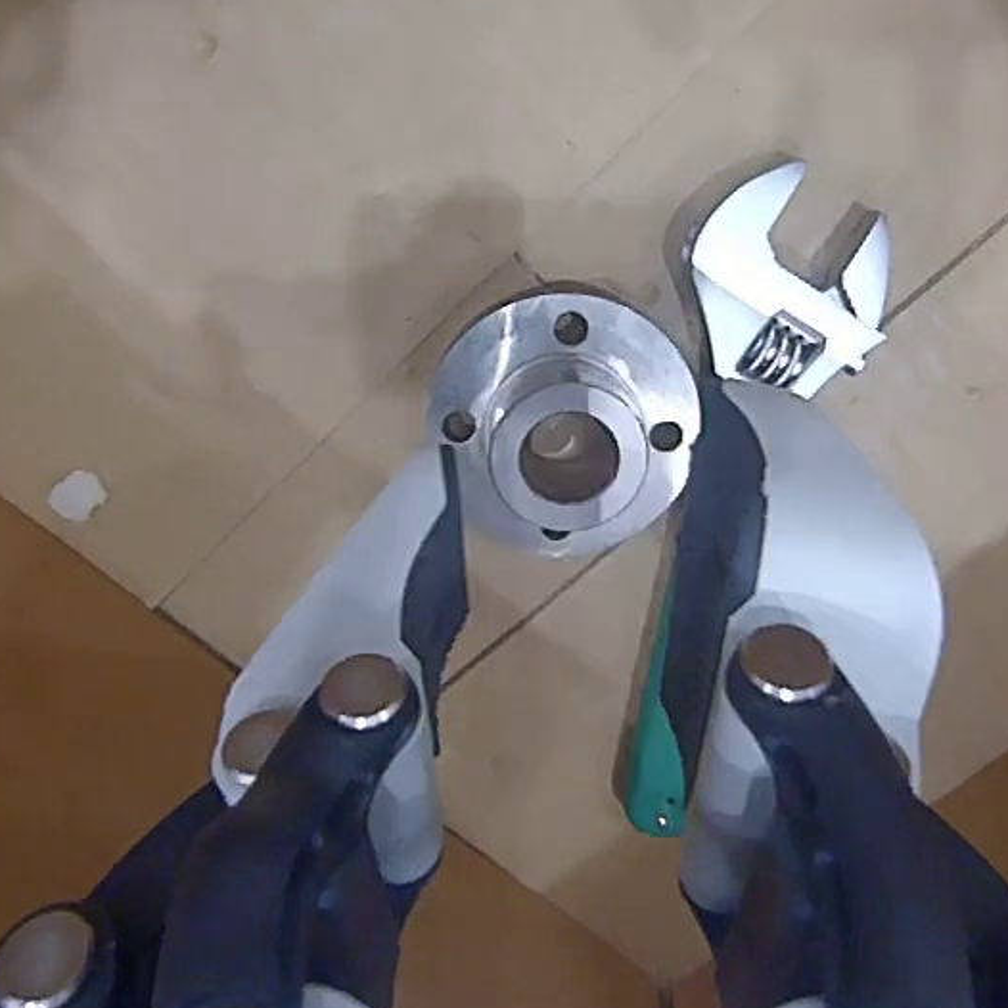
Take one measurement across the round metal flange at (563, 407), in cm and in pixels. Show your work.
Real size ≈ 5.1 cm
Opposite edges: (522, 298), (616, 543)
Apparent size = √((616 − 522)² + (543 − 298)²) = 262 px
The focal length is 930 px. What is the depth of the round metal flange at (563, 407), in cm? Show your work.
Depth = focal length × real size / apparent size = 930 × 5.1 / 262 = 18.1 cm
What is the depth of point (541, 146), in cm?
17.1
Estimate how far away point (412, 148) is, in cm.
17.0
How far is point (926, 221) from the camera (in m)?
0.18
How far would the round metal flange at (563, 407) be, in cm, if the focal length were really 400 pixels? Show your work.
Depth = focal length × real size / apparent size = 400 × 5.1 / 262 = 7.8 cm
